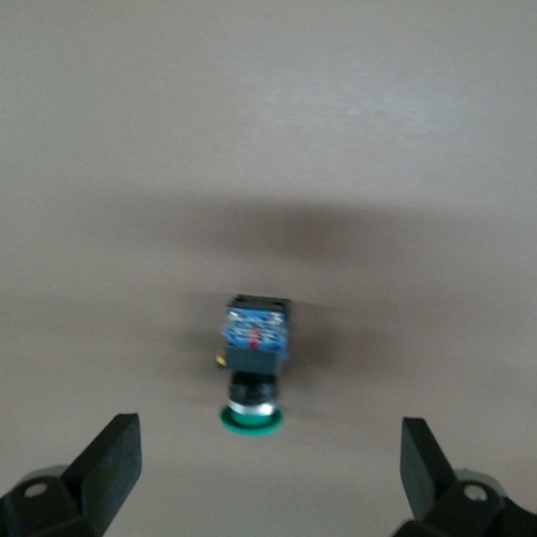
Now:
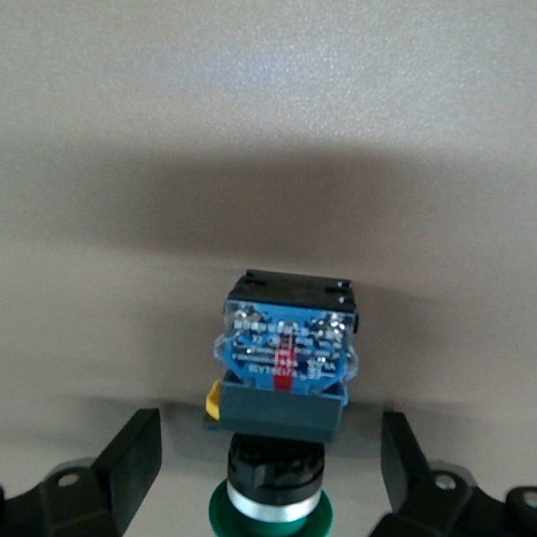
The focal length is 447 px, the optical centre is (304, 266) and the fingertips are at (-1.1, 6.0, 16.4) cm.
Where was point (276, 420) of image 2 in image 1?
[250, 363]
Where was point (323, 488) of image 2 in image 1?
[278, 399]
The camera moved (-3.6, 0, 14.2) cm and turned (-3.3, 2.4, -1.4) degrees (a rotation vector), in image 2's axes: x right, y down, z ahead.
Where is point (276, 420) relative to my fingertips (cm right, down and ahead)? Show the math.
Match in image 1: (250, 363)
Lens distortion: small
Without the rotation = (250, 363) rotated by (3.3, -2.4, 1.4) degrees = (230, 335)
Disparity in y = 335 - 420 = -85 px
Pixels from centre = 335 - 266 = 69 px
Depth = (focal length · move down - pixels from centre · move ahead) / disparity = (447 · 0 - 69 · 14.2) / (-85) = (0 - 979.8) / (-85) = -979.8 / (-85) = 11.5 cm
Right of the camera = (x - centre x) · depth / focal length = (276 - 304) · 11.5 / 447 = -0.7 cm
Down from the camera = (y - centre y) · depth / focal length = (420 - 266) · 11.5 / 447 = 4.0 cm
From the fingertips = (right, down, depth) - fingertips = (-0.7, 4.0, 11.5) - (-1.1, 6.0, 16.4) = (0.4, -2.0, -4.9) cm
Between the fingers? no
